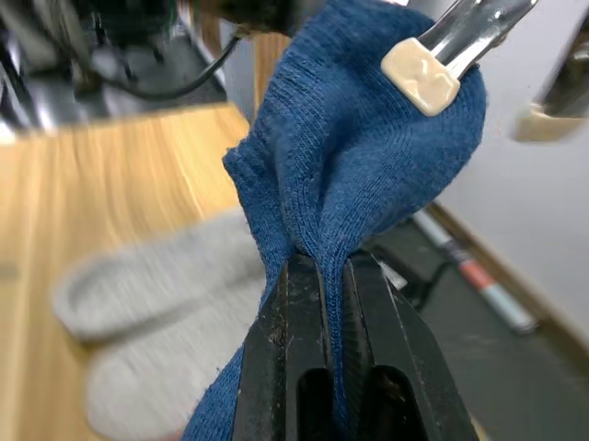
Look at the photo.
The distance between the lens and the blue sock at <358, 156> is 105 millimetres.
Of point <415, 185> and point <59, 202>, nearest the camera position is point <415, 185>.
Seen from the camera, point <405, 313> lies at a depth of 70 millimetres.
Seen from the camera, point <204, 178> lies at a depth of 401 millimetres.
